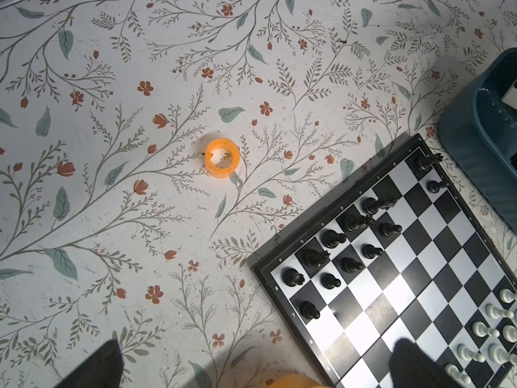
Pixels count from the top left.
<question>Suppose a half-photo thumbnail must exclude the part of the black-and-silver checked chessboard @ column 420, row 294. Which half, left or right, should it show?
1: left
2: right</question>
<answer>1: left</answer>
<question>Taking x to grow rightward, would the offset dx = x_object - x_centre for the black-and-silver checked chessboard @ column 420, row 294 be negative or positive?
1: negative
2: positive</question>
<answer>2: positive</answer>
